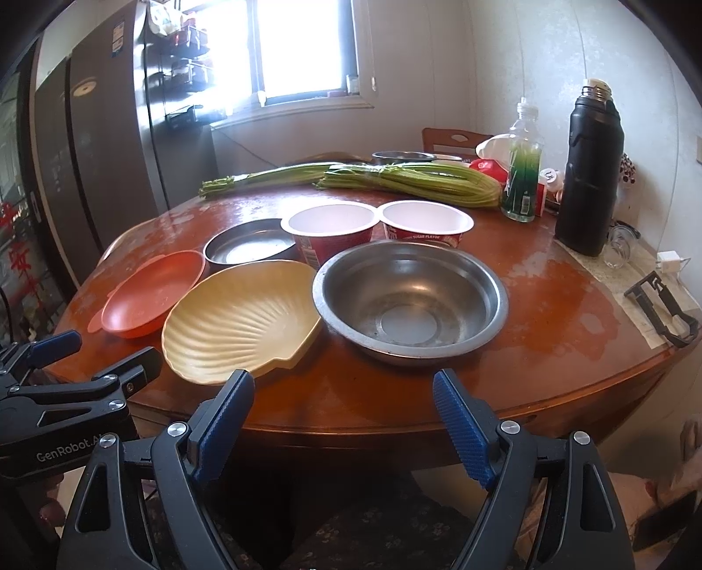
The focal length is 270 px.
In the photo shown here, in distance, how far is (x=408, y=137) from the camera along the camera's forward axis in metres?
1.28

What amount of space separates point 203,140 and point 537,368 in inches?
61.91

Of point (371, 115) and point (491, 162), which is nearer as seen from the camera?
point (491, 162)

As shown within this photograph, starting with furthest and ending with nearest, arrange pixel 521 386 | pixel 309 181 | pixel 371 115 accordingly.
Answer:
pixel 371 115 > pixel 309 181 > pixel 521 386

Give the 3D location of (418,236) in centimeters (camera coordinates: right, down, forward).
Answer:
(6.9, -6.1, 24.6)

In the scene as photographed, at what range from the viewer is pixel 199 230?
444 mm

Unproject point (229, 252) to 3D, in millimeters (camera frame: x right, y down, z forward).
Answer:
(-160, -66, 344)

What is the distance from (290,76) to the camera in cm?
112.8

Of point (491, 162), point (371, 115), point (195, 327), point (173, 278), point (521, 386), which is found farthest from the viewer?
point (371, 115)

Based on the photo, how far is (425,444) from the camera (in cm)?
14.8

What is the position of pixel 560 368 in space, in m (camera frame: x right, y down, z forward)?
(0.173, 0.055, 0.163)

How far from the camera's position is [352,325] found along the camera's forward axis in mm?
211

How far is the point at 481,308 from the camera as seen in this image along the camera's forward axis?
0.19 meters

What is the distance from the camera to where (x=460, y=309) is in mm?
218

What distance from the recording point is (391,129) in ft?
4.12

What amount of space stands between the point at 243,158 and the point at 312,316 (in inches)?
58.23

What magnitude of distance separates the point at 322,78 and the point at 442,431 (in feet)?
5.51

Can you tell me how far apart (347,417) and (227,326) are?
0.440 ft

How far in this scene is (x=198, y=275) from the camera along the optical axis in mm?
280

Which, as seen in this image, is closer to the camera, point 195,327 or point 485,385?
point 485,385

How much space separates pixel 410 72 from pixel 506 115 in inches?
22.26

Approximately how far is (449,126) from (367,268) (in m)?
1.49
